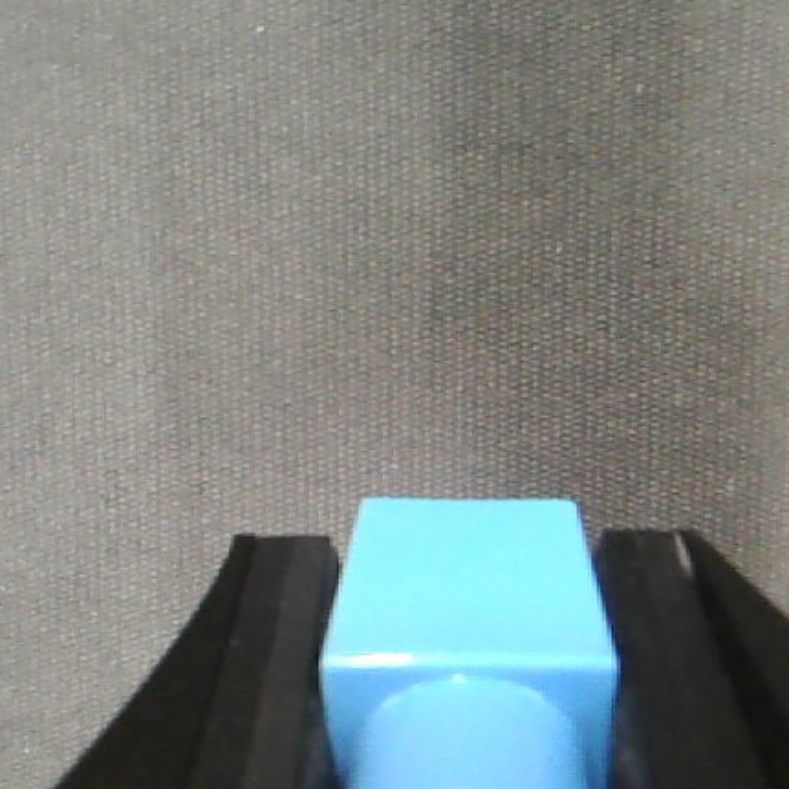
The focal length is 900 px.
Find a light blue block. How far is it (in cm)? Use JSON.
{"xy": [469, 625], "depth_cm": 8.9}
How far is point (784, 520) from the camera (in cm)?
19.9
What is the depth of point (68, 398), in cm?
20.4
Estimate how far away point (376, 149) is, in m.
0.195
